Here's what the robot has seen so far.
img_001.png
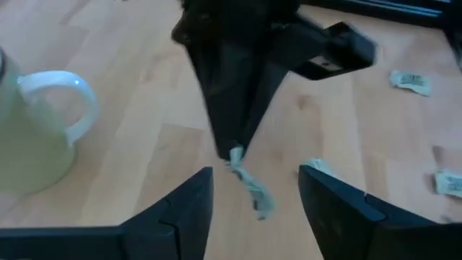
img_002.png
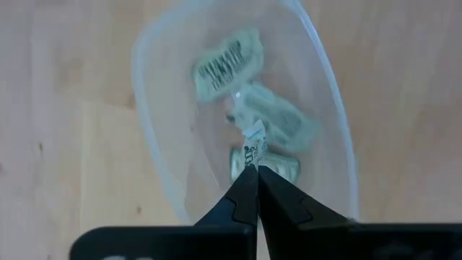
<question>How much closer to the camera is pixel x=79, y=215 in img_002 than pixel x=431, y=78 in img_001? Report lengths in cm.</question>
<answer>14.5 centimeters</answer>
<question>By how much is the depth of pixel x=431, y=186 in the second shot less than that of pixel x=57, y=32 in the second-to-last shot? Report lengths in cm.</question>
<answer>17.4 centimeters</answer>
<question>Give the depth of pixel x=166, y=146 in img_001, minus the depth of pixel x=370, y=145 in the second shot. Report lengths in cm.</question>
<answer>10.6 centimeters</answer>
